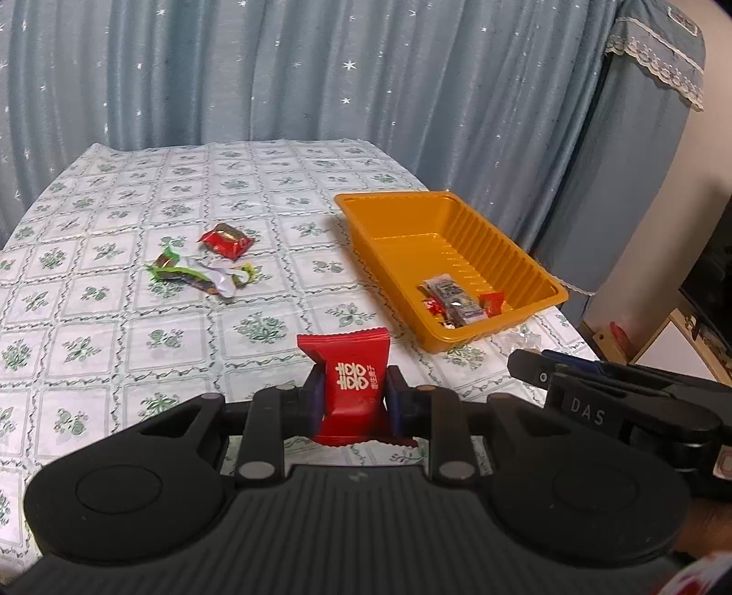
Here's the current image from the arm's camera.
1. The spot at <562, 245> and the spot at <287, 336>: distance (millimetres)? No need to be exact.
Approx. 1270 mm.
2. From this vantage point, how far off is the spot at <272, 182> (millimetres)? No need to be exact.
Approx. 599 mm.
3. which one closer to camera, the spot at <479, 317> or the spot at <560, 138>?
The spot at <479, 317>.
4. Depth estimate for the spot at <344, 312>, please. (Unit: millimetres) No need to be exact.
Approx. 382 mm.
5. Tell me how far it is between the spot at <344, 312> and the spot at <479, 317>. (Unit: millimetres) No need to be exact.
Approx. 157 mm.
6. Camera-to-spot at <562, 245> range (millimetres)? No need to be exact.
Approx. 1203 mm.
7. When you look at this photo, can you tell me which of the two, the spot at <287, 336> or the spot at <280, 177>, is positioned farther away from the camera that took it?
The spot at <280, 177>.
